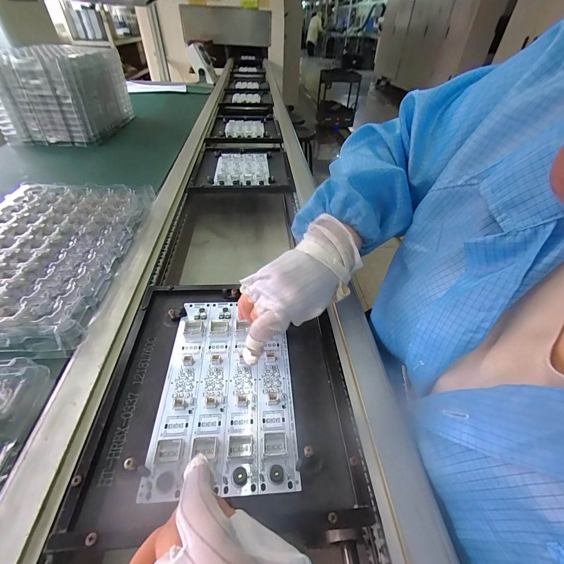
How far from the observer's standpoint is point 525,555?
0.161 meters

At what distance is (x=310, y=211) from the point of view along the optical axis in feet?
1.034

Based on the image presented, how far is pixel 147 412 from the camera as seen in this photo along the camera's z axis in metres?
0.269

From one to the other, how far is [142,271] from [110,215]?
12.0 centimetres

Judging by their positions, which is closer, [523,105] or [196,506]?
[196,506]

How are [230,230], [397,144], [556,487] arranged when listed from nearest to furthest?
1. [556,487]
2. [397,144]
3. [230,230]

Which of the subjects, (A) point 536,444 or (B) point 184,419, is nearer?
(A) point 536,444

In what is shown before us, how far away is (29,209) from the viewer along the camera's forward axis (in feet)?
1.425

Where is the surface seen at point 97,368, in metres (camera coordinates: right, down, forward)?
(-0.190, 0.089, 0.289)

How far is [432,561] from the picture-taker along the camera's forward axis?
19.4cm

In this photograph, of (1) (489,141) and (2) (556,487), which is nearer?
(2) (556,487)

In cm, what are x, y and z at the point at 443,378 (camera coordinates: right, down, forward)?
(13.0, 7.8, 22.5)

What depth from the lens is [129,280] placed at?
0.379 meters

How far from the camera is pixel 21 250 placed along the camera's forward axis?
0.366 m

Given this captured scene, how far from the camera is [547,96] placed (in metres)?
0.189

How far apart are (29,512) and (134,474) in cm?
7.0

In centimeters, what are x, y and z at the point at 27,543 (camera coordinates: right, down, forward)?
(-17.8, 18.3, 19.6)

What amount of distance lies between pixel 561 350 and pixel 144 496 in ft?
1.006

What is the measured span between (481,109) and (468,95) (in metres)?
0.048

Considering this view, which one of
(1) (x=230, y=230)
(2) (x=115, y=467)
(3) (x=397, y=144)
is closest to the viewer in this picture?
(2) (x=115, y=467)

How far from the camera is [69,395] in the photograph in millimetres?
268

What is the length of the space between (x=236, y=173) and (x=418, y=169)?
46.3 cm

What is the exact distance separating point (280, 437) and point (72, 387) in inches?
8.19
